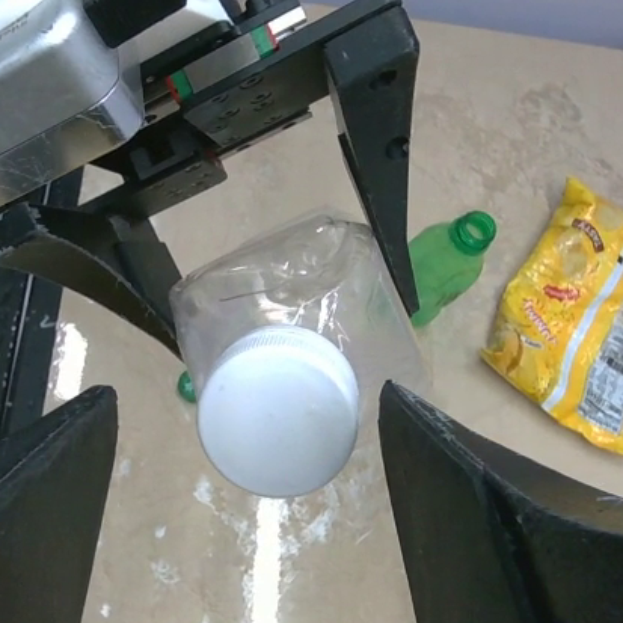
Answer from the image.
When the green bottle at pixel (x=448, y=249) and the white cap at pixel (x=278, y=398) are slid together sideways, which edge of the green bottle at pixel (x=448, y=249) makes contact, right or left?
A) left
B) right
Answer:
A) left
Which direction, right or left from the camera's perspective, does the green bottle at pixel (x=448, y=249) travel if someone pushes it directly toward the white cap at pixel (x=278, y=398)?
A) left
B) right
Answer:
A) left
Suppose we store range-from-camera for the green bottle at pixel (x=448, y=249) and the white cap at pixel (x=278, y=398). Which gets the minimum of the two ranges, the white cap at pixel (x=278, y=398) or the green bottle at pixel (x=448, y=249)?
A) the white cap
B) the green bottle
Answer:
A) the white cap
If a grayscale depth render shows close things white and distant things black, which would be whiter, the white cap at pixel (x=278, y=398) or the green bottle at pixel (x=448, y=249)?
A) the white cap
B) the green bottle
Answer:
A) the white cap
